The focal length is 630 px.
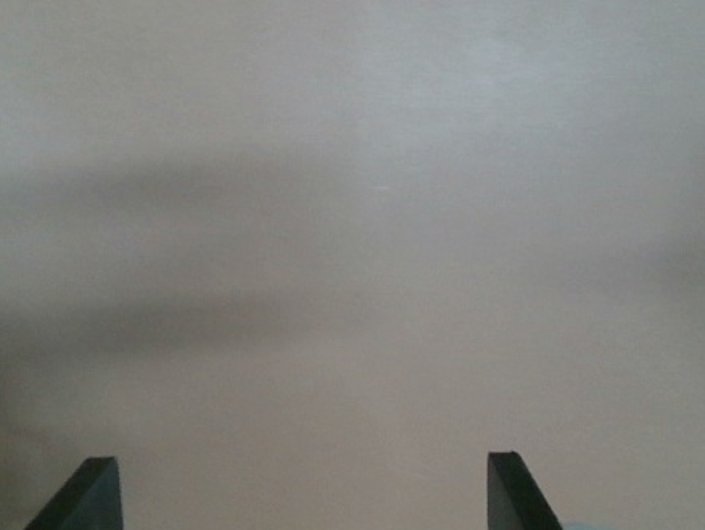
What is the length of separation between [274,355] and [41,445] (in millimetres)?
177

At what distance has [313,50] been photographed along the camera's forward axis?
1.290 feet

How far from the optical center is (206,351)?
43.3 cm

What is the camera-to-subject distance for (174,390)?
43.8 centimetres

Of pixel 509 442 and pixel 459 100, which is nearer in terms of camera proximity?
pixel 459 100

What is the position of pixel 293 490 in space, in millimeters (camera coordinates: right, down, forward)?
(-43, 164, 461)

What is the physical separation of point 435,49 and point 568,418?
0.280 metres

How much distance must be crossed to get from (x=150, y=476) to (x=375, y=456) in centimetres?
16.2

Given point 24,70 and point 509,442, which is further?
point 509,442

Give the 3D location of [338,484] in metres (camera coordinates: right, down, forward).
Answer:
(-0.010, 0.159, 0.462)

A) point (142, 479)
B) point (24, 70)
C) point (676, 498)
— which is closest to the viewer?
point (24, 70)

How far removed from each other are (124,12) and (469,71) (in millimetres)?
223

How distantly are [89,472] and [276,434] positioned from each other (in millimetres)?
320

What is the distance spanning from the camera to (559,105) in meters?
0.411

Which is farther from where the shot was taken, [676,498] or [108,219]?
[676,498]

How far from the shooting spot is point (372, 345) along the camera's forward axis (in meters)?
0.440

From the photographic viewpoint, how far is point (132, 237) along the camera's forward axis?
0.412 meters

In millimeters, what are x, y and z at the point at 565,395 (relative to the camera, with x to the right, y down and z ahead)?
(155, 94, 458)

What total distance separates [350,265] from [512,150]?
0.439 feet

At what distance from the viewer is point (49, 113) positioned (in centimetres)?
39.1

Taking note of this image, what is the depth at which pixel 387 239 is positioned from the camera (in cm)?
42.4

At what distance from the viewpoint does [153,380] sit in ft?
1.428

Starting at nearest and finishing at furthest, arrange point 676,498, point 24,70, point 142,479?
point 24,70, point 142,479, point 676,498
